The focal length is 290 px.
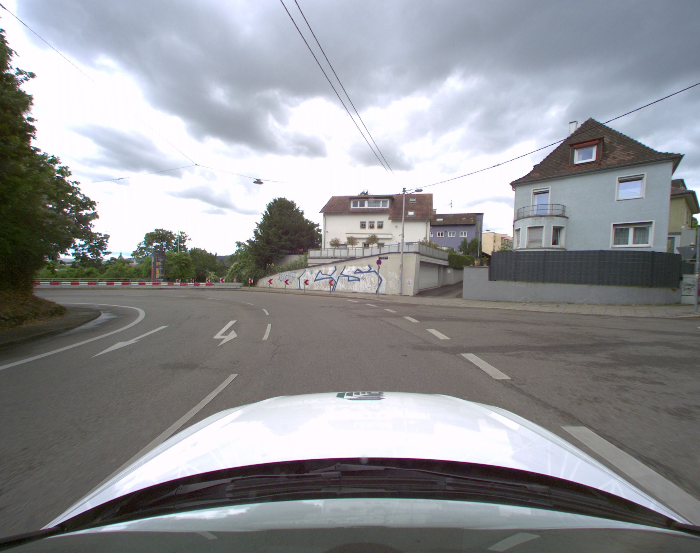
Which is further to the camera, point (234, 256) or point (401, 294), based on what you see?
point (234, 256)

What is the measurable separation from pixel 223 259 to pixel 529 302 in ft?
169

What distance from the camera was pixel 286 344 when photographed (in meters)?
7.36

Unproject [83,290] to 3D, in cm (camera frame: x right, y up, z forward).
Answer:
(-3227, -169, 3567)

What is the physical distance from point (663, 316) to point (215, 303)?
2419 centimetres

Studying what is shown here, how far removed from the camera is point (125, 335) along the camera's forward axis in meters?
9.40

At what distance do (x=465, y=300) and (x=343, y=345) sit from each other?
1433 cm

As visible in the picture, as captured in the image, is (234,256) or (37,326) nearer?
(37,326)

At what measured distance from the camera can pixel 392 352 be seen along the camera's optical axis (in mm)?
6059

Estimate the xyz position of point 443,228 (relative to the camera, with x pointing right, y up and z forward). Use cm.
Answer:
(1729, 878, 5307)

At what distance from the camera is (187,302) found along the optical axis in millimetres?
22569

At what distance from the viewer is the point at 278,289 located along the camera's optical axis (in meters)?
32.0

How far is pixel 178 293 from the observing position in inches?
1243

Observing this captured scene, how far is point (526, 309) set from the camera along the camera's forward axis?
13.8m

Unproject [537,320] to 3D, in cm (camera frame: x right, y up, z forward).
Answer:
(655, -153, 990)

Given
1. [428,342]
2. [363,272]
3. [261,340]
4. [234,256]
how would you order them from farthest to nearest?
1. [234,256]
2. [363,272]
3. [261,340]
4. [428,342]

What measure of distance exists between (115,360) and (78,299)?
101 feet

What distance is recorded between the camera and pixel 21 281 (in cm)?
1501

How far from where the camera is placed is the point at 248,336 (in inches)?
334

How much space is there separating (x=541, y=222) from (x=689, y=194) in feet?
59.2

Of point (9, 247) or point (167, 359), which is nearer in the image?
point (167, 359)

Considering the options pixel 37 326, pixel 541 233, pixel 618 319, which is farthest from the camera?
pixel 541 233

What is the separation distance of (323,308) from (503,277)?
11.4 meters
